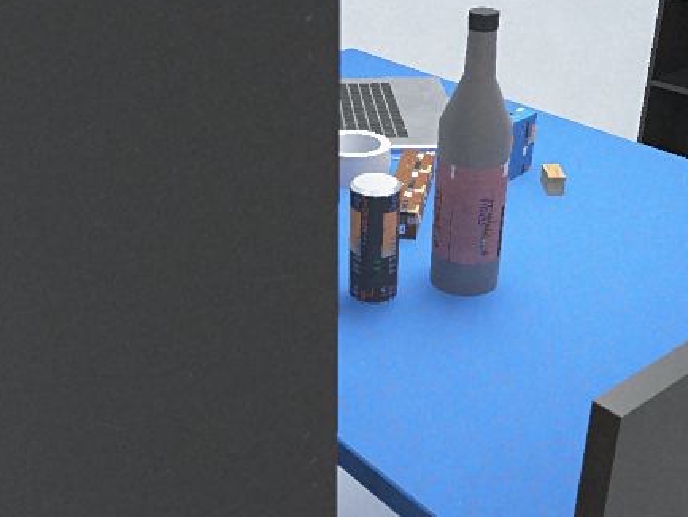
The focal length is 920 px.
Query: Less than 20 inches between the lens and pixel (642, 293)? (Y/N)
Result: N.
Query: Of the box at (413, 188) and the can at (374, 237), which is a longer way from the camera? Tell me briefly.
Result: The box lies farther out.
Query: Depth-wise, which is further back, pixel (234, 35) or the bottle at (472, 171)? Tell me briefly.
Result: The bottle at (472, 171), by depth.
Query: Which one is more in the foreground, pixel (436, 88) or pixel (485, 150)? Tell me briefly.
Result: Looks like pixel (485, 150).
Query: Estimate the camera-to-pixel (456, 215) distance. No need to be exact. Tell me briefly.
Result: Maybe 38 inches.
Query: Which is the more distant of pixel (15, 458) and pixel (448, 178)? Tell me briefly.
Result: Pixel (448, 178).
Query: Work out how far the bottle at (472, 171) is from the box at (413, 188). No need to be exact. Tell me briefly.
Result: Around 9 inches.
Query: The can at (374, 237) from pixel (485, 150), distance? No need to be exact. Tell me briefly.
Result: About 6 inches apart.
